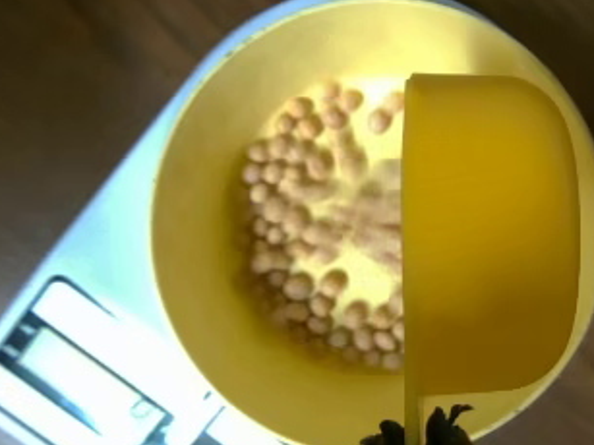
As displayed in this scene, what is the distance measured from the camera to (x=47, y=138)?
249 millimetres

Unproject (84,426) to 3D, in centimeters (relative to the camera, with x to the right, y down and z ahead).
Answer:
(-7.5, 7.4, 23.6)

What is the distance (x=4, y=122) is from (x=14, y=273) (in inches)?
2.18

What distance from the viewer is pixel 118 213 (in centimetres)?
22.7

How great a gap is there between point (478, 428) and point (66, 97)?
0.187m

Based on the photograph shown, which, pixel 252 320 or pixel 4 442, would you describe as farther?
pixel 4 442

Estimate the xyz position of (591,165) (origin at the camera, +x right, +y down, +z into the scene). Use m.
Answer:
(0.076, -0.015, 0.154)

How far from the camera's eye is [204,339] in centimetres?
17.1

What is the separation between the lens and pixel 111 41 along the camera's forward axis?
0.246 m

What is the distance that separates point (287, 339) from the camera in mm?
195

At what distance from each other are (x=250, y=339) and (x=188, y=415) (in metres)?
0.062

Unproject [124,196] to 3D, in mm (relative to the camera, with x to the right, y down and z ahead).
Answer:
(-57, -9, 226)

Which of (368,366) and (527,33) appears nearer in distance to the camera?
(368,366)

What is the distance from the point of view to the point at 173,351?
0.227 m

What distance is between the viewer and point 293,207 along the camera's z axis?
0.200 m

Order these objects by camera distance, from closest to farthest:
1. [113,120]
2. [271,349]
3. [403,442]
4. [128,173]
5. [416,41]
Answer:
[403,442] → [416,41] → [271,349] → [128,173] → [113,120]

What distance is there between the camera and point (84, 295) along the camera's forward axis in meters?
0.229

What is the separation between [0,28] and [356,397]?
0.184m

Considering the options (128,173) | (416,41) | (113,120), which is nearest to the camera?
(416,41)

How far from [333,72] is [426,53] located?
1.09 inches

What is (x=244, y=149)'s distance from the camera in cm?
18.8

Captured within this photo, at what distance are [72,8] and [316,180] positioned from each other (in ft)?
0.385

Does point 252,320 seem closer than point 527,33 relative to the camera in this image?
Yes
